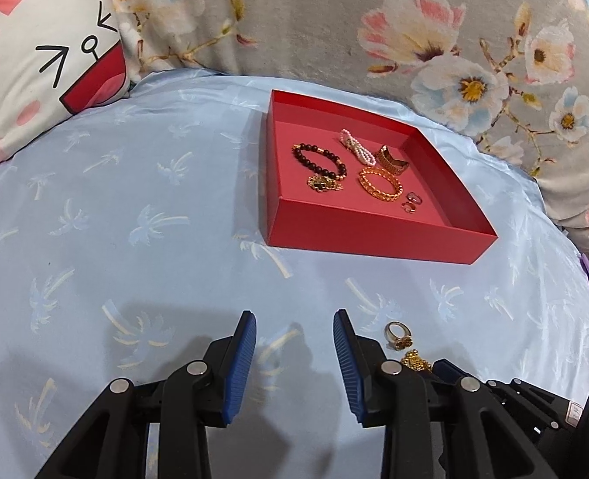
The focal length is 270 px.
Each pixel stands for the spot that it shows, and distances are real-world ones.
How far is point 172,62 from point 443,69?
1.734 ft

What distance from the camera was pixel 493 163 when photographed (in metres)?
0.501

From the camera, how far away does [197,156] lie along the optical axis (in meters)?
0.269

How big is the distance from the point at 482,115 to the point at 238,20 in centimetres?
53.5

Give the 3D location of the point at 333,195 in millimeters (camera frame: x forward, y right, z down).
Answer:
(276, 41, -46)

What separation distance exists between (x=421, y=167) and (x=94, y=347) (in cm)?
44.1

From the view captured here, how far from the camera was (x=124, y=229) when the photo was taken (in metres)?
0.183

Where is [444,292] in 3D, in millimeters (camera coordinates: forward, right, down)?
(225, 143, 50)

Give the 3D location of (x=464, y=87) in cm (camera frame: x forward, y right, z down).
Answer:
(40.2, 34.6, -31.2)

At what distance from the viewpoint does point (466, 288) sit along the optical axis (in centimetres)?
23.7

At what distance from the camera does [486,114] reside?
43.7 cm

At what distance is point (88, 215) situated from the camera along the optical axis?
0.181 metres

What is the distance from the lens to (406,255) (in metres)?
0.237

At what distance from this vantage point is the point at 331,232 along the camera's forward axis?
0.203 metres

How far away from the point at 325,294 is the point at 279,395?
82 millimetres

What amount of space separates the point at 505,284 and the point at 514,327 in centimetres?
6.4

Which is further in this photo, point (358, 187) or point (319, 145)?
point (319, 145)

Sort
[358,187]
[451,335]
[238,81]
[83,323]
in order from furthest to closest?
1. [238,81]
2. [358,187]
3. [451,335]
4. [83,323]

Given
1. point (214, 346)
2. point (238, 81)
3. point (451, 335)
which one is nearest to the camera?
point (214, 346)

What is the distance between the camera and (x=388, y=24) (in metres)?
0.334

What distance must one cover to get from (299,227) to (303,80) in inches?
15.77

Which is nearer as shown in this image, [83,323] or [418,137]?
[83,323]

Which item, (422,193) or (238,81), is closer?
(422,193)
